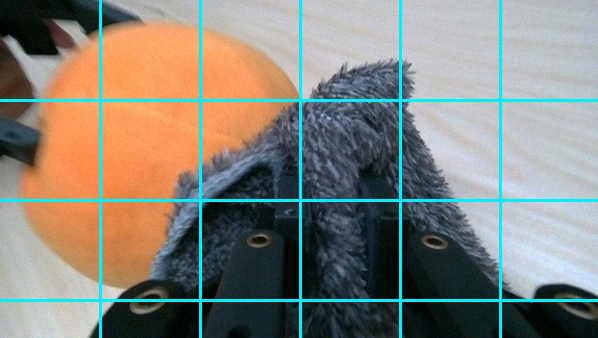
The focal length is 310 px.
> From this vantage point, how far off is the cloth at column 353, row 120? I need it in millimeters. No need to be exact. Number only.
90
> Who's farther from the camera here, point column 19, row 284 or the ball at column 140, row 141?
point column 19, row 284
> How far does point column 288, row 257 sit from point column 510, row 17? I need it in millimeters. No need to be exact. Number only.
264
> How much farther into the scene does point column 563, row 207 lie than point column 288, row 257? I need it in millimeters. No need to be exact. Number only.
69
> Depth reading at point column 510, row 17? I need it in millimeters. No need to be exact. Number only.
231
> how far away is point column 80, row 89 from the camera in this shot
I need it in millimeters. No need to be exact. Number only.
114
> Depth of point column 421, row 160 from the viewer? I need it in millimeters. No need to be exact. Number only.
106
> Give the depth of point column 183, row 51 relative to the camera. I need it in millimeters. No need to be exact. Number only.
123
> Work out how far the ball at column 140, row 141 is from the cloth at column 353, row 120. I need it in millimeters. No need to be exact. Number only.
76
